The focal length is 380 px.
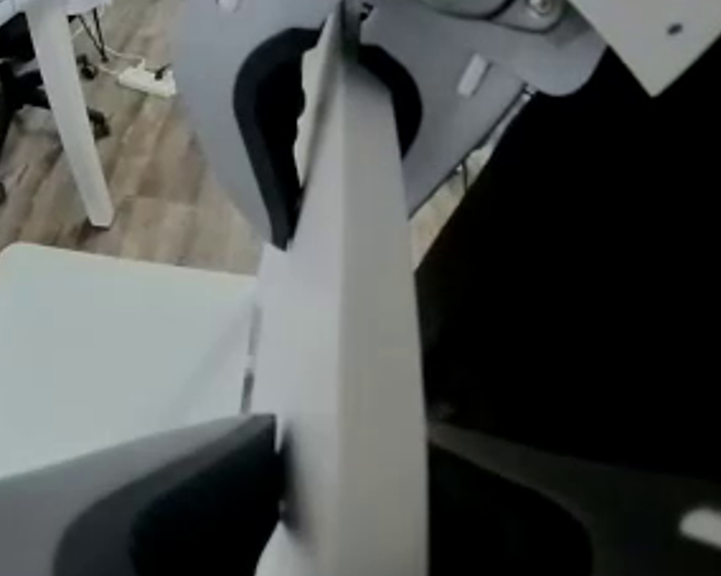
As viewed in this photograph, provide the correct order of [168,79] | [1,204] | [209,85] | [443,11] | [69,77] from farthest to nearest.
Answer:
[168,79] > [1,204] > [69,77] > [209,85] > [443,11]

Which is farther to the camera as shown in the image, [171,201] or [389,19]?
[171,201]

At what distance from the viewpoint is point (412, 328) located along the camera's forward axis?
0.10 metres

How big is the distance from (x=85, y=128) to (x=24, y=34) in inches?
10.53

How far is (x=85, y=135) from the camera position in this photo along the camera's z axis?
2.066 feet

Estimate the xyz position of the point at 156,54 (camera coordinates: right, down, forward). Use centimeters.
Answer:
(-81.8, -93.6, 122.8)

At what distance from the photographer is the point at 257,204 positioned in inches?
5.13

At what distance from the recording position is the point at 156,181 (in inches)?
39.47

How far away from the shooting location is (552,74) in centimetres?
8.3

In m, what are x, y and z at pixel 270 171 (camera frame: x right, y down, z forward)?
(-0.029, -0.038, 0.119)

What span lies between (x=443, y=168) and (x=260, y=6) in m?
0.07

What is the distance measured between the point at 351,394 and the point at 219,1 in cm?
10.0

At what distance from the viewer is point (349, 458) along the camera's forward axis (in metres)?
0.08

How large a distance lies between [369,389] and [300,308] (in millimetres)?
46

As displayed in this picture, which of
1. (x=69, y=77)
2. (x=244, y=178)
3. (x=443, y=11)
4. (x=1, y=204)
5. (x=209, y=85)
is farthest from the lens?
(x=1, y=204)

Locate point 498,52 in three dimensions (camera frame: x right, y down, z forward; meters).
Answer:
(0.036, -0.057, 0.082)

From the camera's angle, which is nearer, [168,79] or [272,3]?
[272,3]

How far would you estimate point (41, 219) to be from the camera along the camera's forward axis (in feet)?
2.73

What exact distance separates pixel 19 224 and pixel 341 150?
1.17 m

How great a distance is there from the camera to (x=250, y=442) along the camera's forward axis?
0.10 metres

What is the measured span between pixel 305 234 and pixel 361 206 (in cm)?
3.3

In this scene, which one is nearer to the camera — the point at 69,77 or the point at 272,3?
the point at 272,3

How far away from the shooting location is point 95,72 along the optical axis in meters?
1.08
